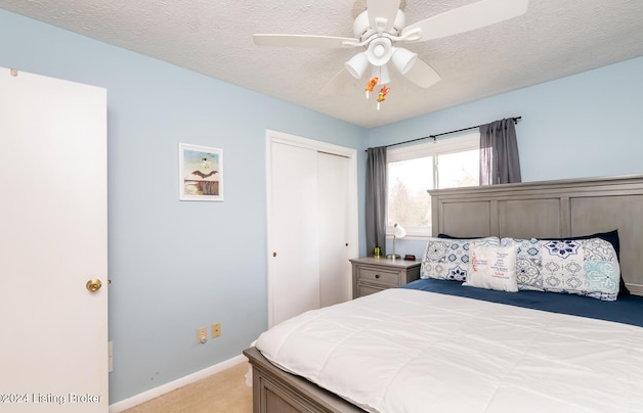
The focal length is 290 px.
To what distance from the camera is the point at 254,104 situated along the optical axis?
2.78 metres

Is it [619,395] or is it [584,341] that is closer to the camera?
[619,395]

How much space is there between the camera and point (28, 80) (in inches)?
59.5

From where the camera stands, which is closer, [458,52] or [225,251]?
[458,52]

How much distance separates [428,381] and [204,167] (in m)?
2.17

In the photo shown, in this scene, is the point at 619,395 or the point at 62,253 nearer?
the point at 619,395

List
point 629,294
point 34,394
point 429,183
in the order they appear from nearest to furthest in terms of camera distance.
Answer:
1. point 34,394
2. point 629,294
3. point 429,183

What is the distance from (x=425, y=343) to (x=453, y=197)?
2.18m

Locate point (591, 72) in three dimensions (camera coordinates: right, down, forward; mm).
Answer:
(2254, -1125, 2429)

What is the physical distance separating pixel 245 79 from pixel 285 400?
238 centimetres

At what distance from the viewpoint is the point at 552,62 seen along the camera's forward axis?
230cm

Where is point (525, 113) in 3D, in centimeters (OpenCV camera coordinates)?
(193, -88, 275)

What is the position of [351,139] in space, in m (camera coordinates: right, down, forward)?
(0.40, -0.88, 3.82)

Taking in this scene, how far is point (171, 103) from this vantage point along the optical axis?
2.26 meters

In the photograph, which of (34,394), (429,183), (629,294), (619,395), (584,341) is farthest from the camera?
(429,183)

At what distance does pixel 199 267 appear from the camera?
2366mm

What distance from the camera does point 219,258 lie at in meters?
2.49

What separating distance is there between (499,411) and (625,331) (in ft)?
3.21

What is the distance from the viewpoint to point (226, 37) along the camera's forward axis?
192 cm

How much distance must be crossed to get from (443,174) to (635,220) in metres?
1.59

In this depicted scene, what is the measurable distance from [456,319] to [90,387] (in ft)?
6.73

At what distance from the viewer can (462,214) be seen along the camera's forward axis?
2976 millimetres

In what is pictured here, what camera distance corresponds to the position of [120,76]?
2.02 meters
